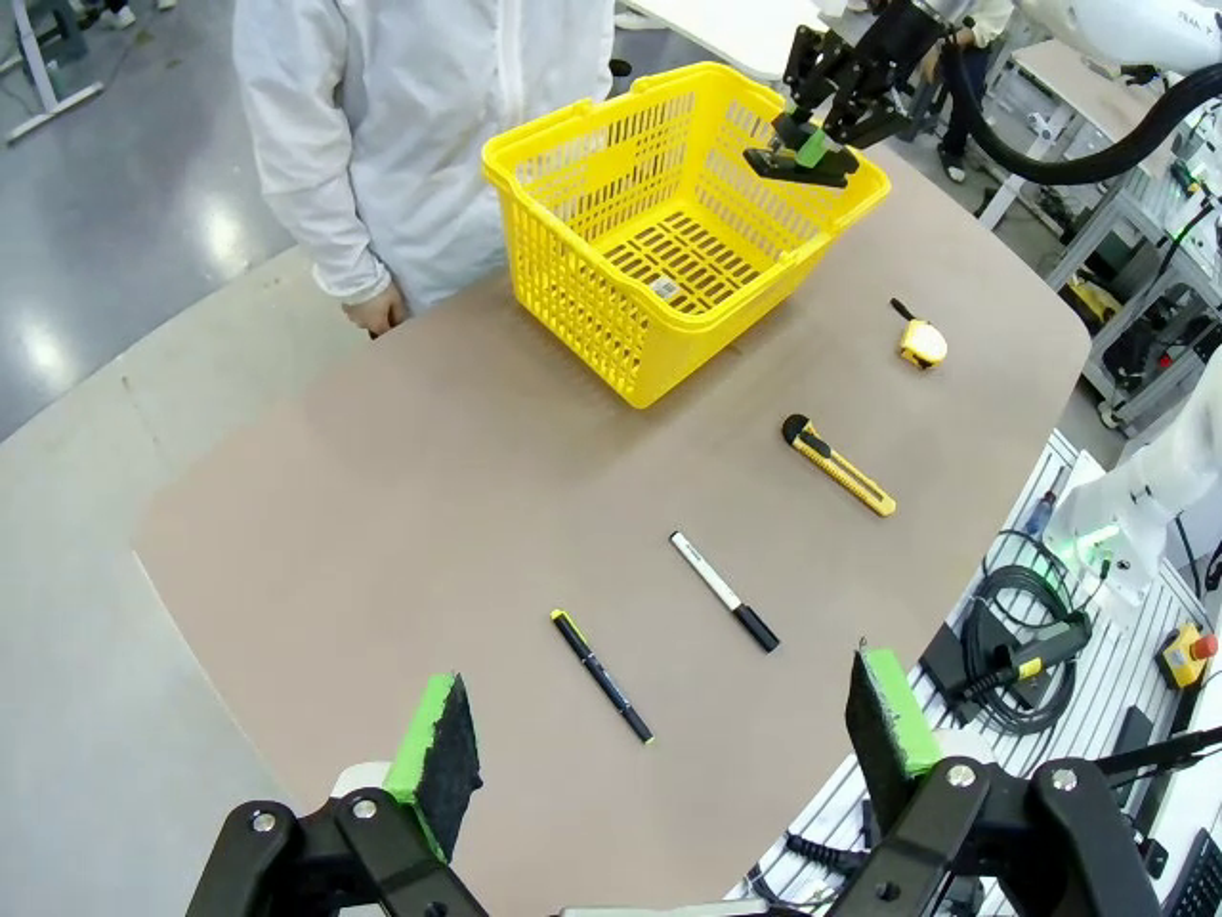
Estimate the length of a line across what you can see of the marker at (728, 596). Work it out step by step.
Actual size: about 13.5 cm
Edge pixels: (673, 536), (774, 647)
Apparent size = sqrt((774 - 673)^2 + (647 - 536)^2) = 150 px
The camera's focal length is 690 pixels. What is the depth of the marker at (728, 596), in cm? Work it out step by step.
Distance from the camera = focal length * actual size / apparent size = 690 * 13.5 / 150 = 62.1 cm
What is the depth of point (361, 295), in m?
0.849
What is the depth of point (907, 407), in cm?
74.6
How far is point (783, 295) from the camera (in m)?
0.715
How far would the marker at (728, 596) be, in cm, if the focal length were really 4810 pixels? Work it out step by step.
Distance from the camera = focal length * actual size / apparent size = 4810 * 13.5 / 150 = 432.9 cm
